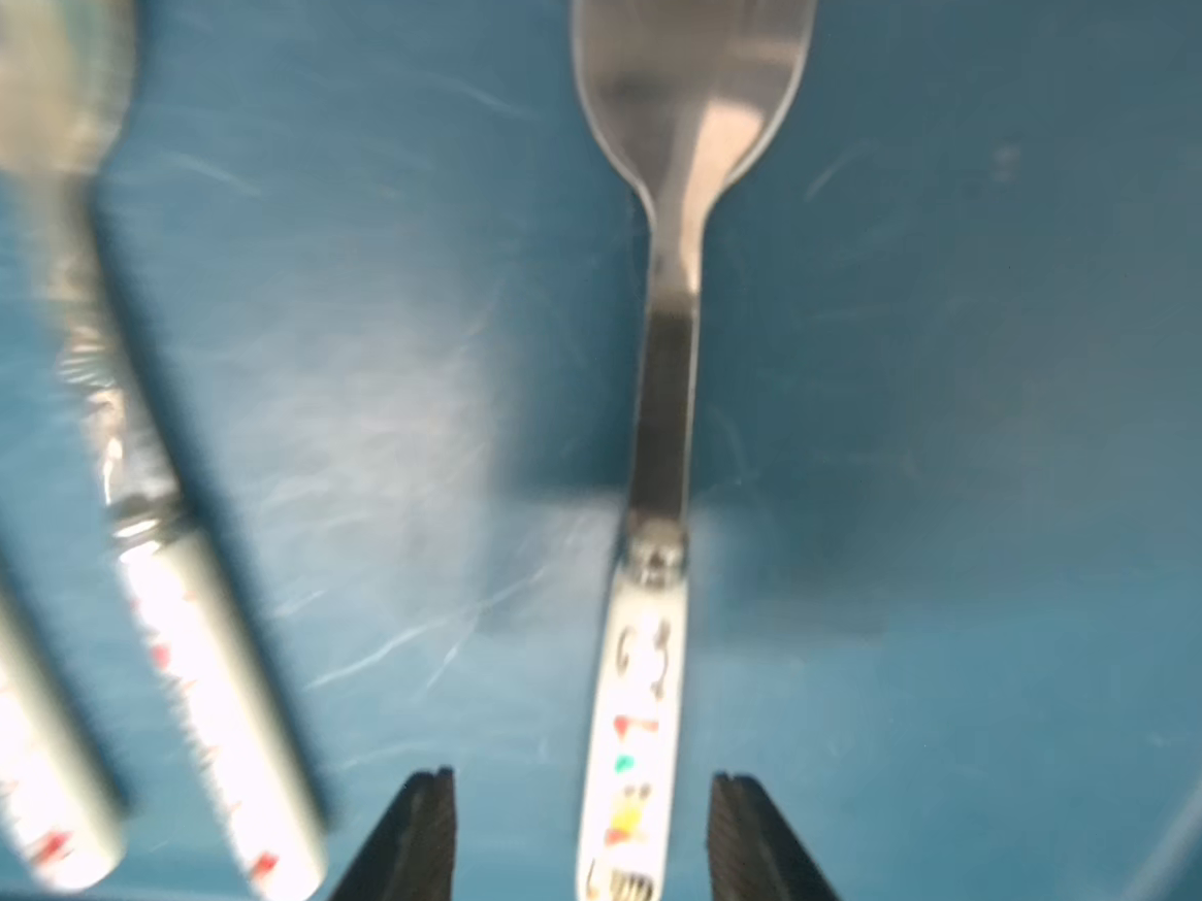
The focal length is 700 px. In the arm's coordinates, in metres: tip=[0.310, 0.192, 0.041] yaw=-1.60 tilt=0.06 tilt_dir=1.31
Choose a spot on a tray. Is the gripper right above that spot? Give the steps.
Tray: pixel (1139, 440)
Spot straight below the gripper: (587, 728)
Error right in the picture ≈ 0.072 m
Error up in the picture ≈ 0.045 m
Picture right, in the arm's axes = (cos(yaw), sin(yaw)) = (cos(-1.60), sin(-1.60)) = (-0.029, -1.000)
Picture up, in the arm's axes = (-sin(yaw), cos(yaw)) = (1.000, -0.029)
Move = error right × picture right + error up × picture up = 0.072 × (-0.029, -1.000) + 0.045 × (1.000, -0.029) = (0.043, -0.073) m
New position = tip + move = (0.310, 0.192) + (0.043, -0.073) = (0.353, 0.119) m
Length of the move = √(0.043² + (-0.073)²) = 0.085 m
Lined up (within 0.02 m)? 0.085 ≥ 0.02, so no
